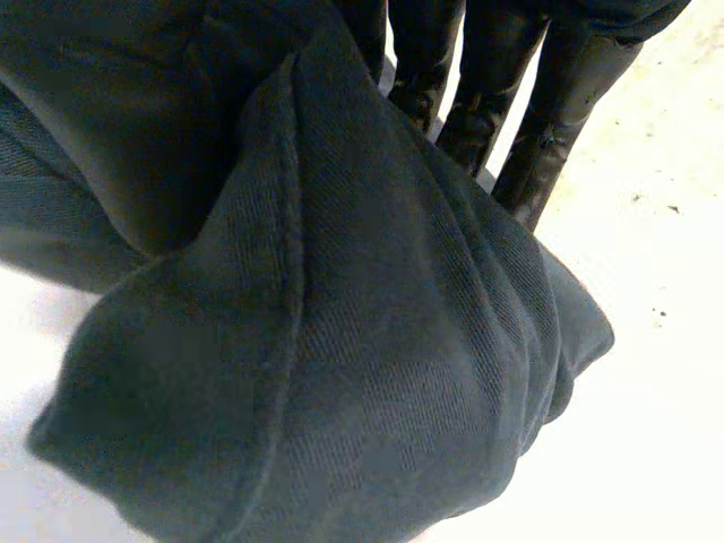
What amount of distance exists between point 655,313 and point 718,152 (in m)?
0.184

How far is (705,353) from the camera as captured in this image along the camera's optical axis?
468mm

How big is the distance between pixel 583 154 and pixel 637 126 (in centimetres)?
6.3

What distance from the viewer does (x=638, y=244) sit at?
0.508 m

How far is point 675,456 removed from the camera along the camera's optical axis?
388 mm

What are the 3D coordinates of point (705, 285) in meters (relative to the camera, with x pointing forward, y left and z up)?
(0.471, -0.371, -0.019)

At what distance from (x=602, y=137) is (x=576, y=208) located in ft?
0.294

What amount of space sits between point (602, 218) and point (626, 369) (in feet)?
0.583

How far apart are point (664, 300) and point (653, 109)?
0.219 metres

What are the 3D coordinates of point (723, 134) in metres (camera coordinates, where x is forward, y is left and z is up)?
(0.469, -0.388, 0.142)

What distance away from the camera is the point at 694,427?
0.470 meters

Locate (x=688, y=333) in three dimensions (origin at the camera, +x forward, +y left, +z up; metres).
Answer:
(0.477, -0.357, -0.071)

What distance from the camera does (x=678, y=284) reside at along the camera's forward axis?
0.485m

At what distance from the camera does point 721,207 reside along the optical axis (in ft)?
1.530

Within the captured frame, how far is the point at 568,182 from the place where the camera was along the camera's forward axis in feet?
1.821

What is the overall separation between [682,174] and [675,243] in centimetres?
7.7

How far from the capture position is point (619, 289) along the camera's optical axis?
51.7cm

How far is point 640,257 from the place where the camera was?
1.660 feet

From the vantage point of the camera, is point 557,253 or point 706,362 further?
point 557,253
